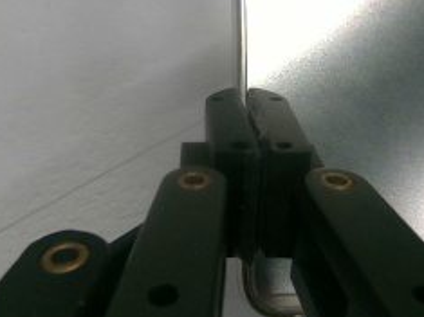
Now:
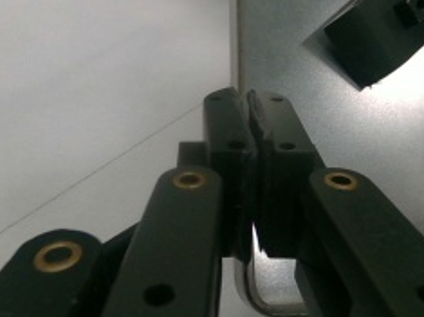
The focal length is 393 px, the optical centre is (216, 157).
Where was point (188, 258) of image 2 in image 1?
on the gripper
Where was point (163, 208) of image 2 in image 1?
on the gripper
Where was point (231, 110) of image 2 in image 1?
on the gripper
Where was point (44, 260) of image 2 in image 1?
on the gripper
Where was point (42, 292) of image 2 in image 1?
on the gripper
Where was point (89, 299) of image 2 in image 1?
on the gripper
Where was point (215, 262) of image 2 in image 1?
on the gripper
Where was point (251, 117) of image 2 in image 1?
on the gripper
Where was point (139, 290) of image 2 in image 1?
on the gripper
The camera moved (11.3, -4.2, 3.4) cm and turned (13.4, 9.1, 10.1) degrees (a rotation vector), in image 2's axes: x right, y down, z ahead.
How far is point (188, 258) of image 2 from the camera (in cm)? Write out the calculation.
Same point in image 1: it moves with the camera, so can't triangulate
Depth by eye ~ 6.0 cm
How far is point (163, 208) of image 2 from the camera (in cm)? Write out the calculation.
Same point in image 1: it moves with the camera, so can't triangulate
Depth by eye ~ 7.2 cm
